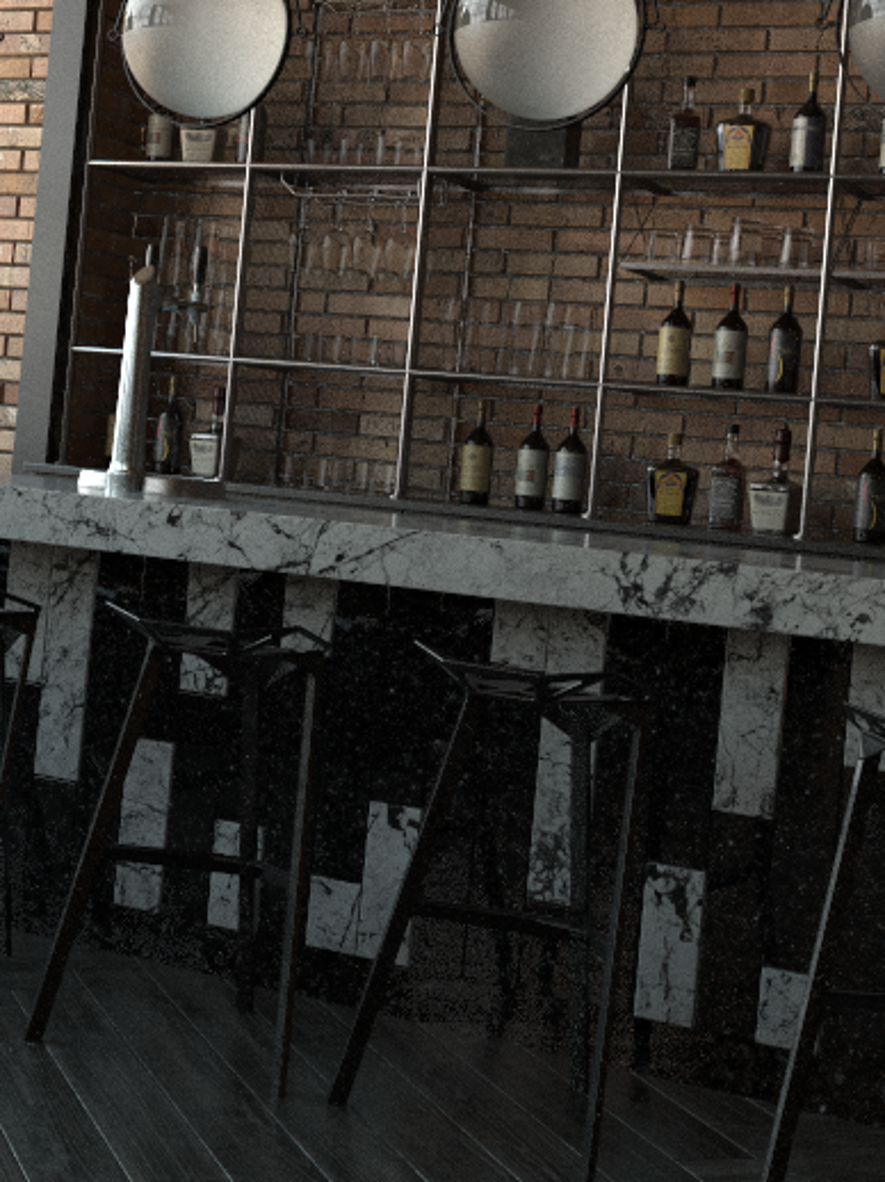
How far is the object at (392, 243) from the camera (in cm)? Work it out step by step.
Endpoints: (407, 196), (399, 281)
True size ≈ 25.2 cm
Size in pixels = √((407 − 399)² + (281 − 196)²) = 85 px
Focal length ≈ 2020 px
Distance from the camera = focal length × true size / size in pixels = 2020 × 25.2 / 85 = 598.9 cm
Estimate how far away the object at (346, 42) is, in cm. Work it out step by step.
Endpoints: (353, 6), (350, 79)
True size ≈ 21.9 cm
Size in pixels = √((353 − 350)² + (79 − 6)²) = 73 px
Distance from the camera = focal length × true size / size in pixels = 2020 × 21.9 / 73 = 606.0 cm
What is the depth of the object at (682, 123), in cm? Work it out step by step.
Endpoints: (690, 75), (680, 170)
True size ≈ 26.0 cm
Size in pixels = √((690 − 680)² + (170 − 75)²) = 96 px
Distance from the camera = focal length × true size / size in pixels = 2020 × 26.0 / 96 = 547.1 cm
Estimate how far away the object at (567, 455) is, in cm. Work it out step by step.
Endpoints: (576, 409), (566, 513)
True size ≈ 29.1 cm
Size in pixels = √((576 − 566)² + (513 − 409)²) = 104 px
Distance from the camera = focal length × true size / size in pixels = 2020 × 29.1 / 104 = 565.2 cm
